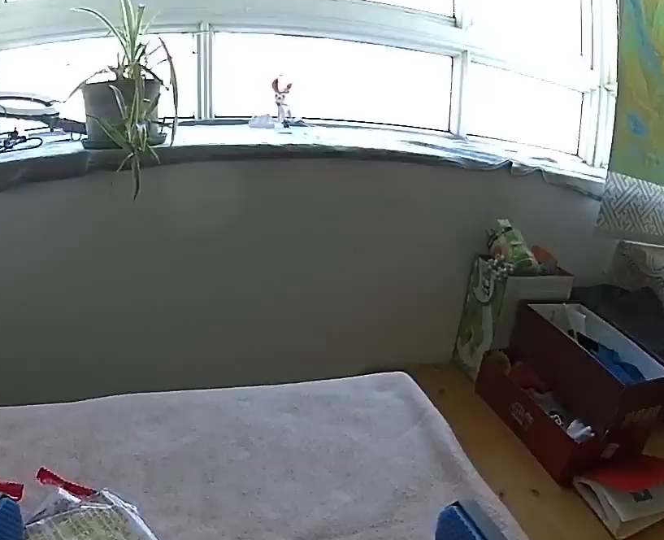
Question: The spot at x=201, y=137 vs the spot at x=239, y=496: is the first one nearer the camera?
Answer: no

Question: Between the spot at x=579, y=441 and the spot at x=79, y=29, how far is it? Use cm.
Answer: approximately 159.1 centimetres

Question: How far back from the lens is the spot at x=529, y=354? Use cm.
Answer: approximately 89.3 centimetres

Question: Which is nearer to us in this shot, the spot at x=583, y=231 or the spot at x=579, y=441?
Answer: the spot at x=579, y=441

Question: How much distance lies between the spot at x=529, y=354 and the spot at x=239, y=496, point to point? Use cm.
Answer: approximately 72.1 centimetres

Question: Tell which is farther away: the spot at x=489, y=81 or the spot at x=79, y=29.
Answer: the spot at x=489, y=81

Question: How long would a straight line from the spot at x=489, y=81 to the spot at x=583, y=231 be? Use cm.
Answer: approximately 90.8 centimetres

